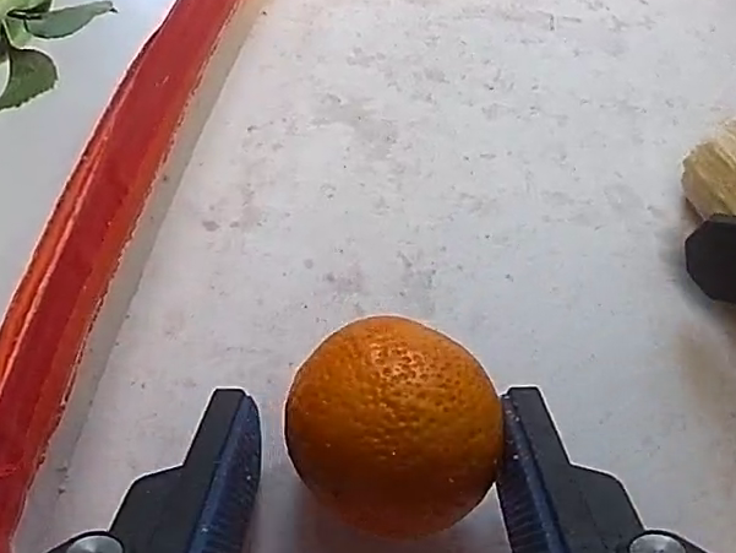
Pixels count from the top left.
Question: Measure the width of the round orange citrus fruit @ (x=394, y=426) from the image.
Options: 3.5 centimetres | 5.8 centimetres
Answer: 3.5 centimetres

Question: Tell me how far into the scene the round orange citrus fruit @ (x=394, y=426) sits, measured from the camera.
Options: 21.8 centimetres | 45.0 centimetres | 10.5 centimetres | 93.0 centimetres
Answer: 10.5 centimetres

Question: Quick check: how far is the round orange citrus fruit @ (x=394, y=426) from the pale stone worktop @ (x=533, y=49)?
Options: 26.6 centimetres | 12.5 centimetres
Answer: 12.5 centimetres

